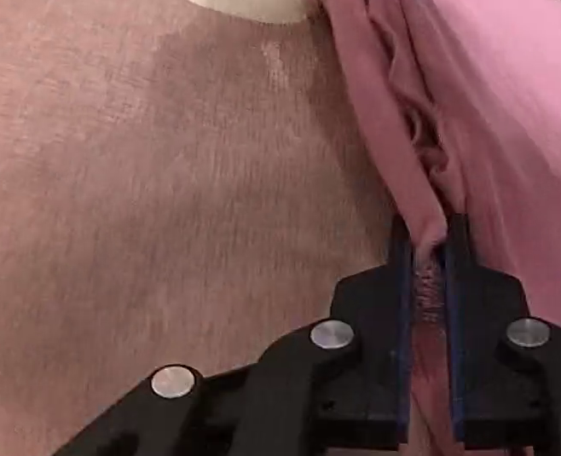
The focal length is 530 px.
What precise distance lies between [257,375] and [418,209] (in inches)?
2.57

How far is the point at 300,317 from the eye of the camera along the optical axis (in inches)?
4.59

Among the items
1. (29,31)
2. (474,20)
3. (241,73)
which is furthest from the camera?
(474,20)

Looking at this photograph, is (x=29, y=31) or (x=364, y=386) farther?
(x=29, y=31)

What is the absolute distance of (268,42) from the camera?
0.493 feet

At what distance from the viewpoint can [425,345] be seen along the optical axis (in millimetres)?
113

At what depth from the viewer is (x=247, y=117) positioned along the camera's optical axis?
0.134 metres

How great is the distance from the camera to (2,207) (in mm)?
99

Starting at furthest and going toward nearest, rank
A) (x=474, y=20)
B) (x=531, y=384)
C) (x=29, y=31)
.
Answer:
(x=474, y=20)
(x=29, y=31)
(x=531, y=384)

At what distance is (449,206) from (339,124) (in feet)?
0.132

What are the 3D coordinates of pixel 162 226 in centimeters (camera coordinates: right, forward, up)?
(-2.6, 11.2, -0.1)

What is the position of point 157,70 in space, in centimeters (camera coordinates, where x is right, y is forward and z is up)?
(-3.3, 12.9, 3.8)

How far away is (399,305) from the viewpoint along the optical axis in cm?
9.4

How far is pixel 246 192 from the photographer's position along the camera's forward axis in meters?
0.125

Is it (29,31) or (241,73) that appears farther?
(241,73)

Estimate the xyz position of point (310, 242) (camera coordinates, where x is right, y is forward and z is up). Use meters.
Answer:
(0.007, 0.127, -0.003)

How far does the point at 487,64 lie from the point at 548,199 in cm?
5.9

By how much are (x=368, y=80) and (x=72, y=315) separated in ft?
0.322

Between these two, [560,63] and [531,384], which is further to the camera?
[560,63]

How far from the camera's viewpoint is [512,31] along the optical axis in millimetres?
216

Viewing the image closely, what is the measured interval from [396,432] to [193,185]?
0.071m

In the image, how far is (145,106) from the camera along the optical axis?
0.404 ft
